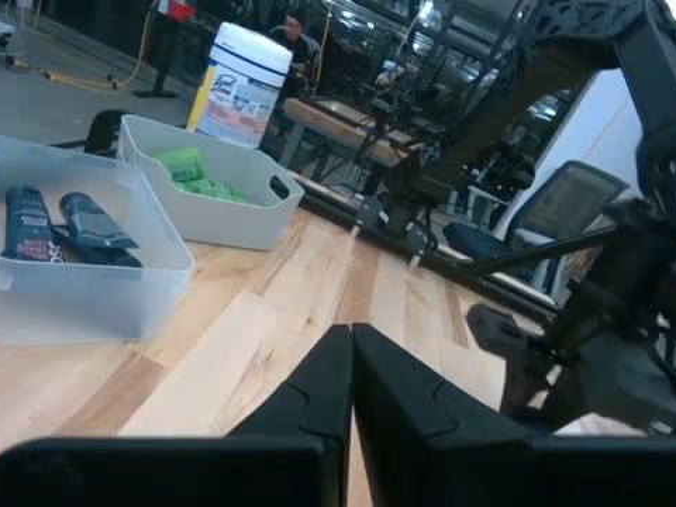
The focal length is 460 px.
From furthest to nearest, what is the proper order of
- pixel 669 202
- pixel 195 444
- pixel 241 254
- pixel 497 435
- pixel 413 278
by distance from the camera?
pixel 413 278, pixel 241 254, pixel 669 202, pixel 497 435, pixel 195 444

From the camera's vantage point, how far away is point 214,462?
0.034m

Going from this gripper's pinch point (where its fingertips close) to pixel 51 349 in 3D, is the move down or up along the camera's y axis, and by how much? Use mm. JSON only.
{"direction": "down", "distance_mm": 41}

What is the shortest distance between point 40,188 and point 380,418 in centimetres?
41.9

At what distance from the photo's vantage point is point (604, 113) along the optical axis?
3481mm

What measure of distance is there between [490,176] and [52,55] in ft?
14.337

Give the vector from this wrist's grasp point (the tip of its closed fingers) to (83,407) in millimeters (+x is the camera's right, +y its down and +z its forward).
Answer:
(-151, 69, 144)

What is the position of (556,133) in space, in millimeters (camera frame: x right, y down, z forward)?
(1677, -925, 3591)

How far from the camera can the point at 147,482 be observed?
3.4 centimetres

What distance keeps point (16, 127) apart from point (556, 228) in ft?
10.364

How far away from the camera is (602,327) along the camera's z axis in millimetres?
353

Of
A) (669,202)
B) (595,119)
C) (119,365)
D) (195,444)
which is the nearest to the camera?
(195,444)

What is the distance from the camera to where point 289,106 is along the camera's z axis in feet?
6.517

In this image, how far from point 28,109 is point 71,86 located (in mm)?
954

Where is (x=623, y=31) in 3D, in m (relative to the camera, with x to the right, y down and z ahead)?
(0.255, -0.199, 0.422)

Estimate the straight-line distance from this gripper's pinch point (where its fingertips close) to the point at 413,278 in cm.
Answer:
59.1

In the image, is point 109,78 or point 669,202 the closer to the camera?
point 669,202

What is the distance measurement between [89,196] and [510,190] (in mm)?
1919

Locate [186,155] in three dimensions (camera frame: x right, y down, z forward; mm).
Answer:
(-177, -114, 523)

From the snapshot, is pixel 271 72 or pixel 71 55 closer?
pixel 271 72

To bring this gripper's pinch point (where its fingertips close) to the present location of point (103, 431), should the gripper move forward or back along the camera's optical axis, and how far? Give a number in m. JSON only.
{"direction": "forward", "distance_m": 0.136}

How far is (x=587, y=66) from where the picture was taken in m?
0.501

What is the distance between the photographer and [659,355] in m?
0.335

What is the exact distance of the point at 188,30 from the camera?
432.8 centimetres

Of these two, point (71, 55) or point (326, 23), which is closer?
point (326, 23)

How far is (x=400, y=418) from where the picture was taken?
0.068 metres

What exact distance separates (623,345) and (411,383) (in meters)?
0.338
